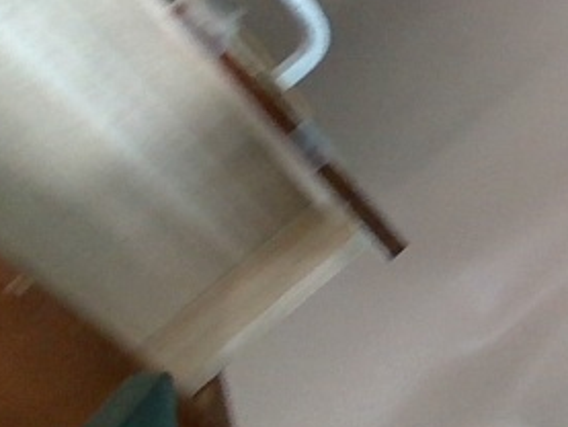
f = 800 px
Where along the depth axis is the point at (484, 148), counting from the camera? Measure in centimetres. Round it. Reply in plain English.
From the viewpoint of this photo, the point at (484, 148) is 55cm away.
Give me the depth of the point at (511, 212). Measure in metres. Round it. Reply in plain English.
The point at (511, 212) is at a depth of 0.58m.
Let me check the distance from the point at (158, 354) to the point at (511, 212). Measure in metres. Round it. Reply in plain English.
The vector from the point at (158, 354) to the point at (511, 212) has a length of 0.30m.
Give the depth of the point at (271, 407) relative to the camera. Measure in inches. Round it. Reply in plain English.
From the lens, the point at (271, 407) is about 24in away.
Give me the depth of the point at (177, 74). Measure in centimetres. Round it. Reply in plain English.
The point at (177, 74) is at a depth of 36cm.
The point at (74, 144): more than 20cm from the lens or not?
Yes.
